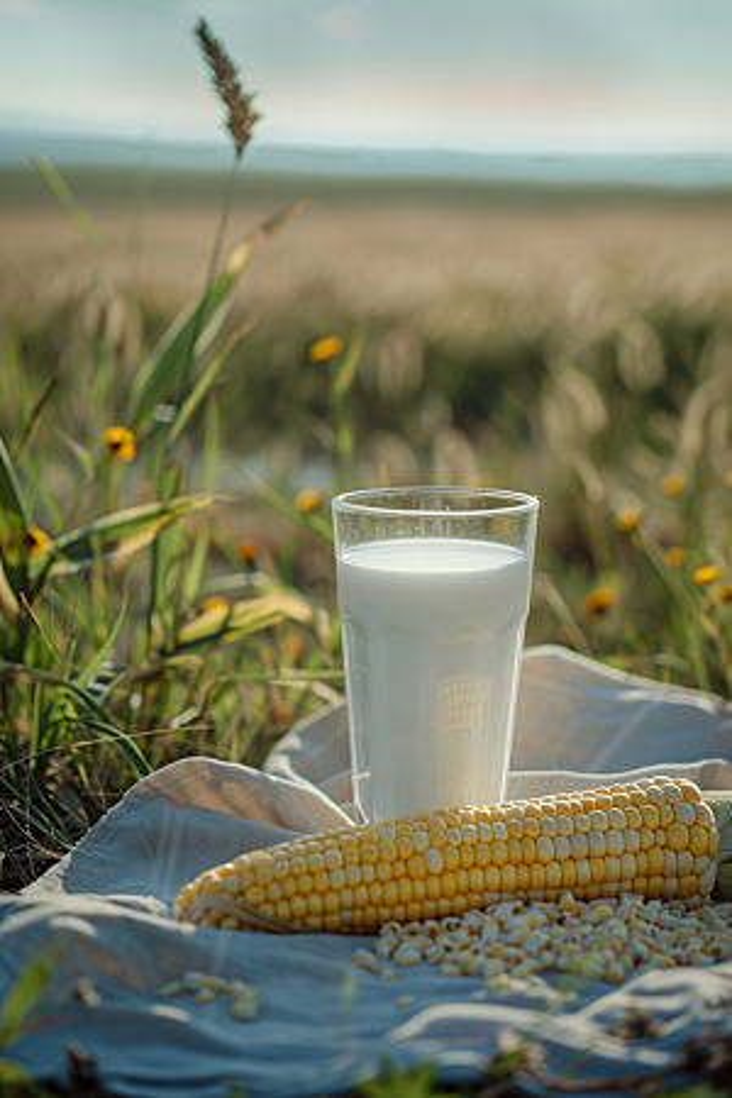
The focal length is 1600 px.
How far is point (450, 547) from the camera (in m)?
0.636
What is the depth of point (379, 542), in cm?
63.6
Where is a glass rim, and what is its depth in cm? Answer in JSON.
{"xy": [486, 494], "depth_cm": 66.4}
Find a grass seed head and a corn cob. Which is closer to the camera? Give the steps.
Grass seed head: at (228, 89), depth ≈ 65.1 cm
Corn cob: at (469, 860), depth ≈ 57.6 cm
Comparison: 57.6 < 65.1
Answer: corn cob
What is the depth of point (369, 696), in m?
0.647
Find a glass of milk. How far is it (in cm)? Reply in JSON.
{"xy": [433, 640], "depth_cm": 62.7}
